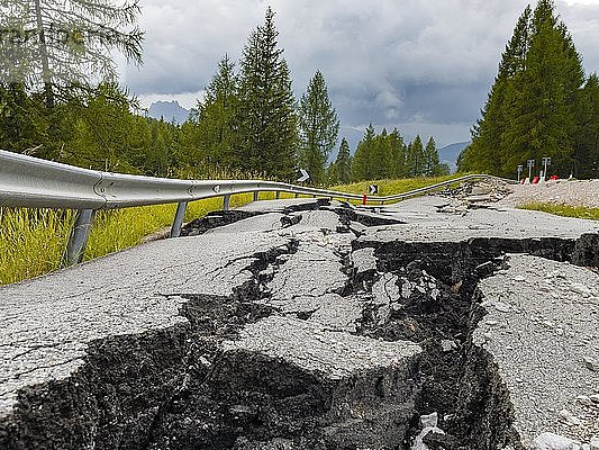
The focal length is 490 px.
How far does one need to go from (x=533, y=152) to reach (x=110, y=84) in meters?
34.7

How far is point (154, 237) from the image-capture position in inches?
204

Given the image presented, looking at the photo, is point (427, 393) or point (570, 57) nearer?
point (427, 393)

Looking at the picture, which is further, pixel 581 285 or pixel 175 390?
pixel 581 285

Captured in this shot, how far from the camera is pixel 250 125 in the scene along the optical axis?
1306 inches

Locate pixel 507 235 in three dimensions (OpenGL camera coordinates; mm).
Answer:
(1972, -101, -4639)

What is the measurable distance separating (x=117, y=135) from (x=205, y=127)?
25.9m

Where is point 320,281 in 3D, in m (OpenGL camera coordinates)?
(0.15, -0.39, -3.32)

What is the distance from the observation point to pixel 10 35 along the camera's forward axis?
33.9ft

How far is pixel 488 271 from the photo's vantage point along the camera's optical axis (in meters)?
3.70

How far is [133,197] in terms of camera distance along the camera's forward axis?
4.22m

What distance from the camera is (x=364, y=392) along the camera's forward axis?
1.94 m

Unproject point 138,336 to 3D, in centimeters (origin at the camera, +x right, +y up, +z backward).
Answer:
(-61, -43, -185)

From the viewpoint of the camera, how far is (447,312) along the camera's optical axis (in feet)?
10.1

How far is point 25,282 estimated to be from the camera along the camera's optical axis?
278 centimetres

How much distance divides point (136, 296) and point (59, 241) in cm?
141

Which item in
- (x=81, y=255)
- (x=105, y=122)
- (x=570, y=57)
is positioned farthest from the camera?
(x=570, y=57)

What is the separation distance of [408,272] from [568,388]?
5.46 feet

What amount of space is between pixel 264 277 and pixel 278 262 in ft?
1.32

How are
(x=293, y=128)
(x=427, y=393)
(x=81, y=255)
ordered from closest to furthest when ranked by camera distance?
1. (x=427, y=393)
2. (x=81, y=255)
3. (x=293, y=128)

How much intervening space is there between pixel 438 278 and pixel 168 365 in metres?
2.40

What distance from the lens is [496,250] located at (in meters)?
4.28

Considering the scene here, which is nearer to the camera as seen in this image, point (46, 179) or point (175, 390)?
point (175, 390)
